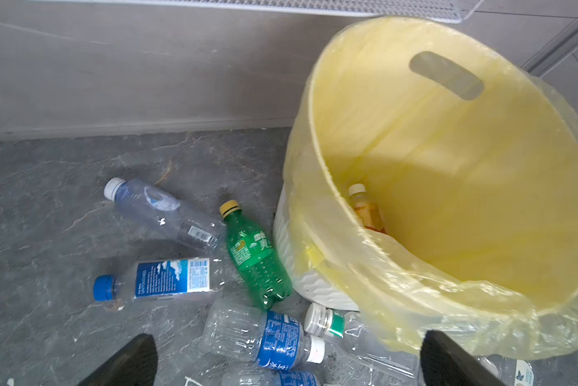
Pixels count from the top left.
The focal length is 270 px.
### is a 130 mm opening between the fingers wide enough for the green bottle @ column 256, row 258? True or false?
true

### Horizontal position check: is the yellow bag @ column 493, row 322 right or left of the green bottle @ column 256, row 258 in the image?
right

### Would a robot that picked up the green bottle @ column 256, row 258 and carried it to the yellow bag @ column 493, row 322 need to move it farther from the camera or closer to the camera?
closer

